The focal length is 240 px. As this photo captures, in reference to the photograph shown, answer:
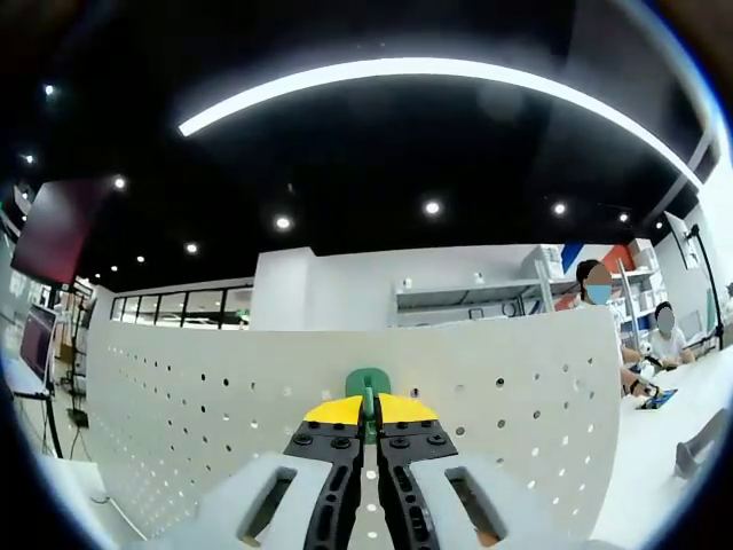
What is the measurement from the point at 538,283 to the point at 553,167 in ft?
4.392

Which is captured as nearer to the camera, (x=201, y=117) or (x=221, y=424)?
(x=221, y=424)

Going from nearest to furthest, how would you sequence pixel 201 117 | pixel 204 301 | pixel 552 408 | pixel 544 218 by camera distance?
pixel 552 408 → pixel 201 117 → pixel 544 218 → pixel 204 301

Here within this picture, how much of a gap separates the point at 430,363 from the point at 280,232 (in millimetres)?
3215

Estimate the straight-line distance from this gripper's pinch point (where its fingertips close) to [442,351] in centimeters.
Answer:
3.5

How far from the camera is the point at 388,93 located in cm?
150.1

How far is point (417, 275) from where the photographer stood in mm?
2796

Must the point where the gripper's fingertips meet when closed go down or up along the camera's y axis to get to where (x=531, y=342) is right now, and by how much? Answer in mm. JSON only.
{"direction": "up", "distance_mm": 18}

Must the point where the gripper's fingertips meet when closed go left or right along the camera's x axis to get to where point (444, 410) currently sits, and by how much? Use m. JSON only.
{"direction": "right", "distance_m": 0.031}

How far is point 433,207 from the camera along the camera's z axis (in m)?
2.414

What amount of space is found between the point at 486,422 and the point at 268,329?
264.2 centimetres

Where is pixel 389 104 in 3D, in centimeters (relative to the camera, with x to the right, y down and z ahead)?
(16.3, -148.3, 160.6)

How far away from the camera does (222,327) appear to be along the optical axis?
3263mm

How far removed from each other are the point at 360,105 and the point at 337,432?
2.188 metres

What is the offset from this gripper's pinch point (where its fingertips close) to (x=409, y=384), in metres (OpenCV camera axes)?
(0.011, 0.002, 0.001)

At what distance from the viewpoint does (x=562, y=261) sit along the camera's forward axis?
2615mm

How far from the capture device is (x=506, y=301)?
2496 millimetres

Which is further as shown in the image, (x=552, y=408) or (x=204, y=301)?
(x=204, y=301)

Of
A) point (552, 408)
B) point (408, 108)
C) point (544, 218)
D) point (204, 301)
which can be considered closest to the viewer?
point (552, 408)

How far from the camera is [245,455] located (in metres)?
0.120

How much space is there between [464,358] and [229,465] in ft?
0.599

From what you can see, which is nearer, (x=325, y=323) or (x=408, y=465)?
(x=408, y=465)

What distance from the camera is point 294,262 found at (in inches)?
107.76

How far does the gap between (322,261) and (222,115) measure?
7.080 ft

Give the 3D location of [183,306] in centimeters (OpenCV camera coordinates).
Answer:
(-352.4, 43.3, 357.3)

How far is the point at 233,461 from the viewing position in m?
0.118

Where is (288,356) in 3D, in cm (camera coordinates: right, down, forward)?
(-5.2, 4.7, 14.4)
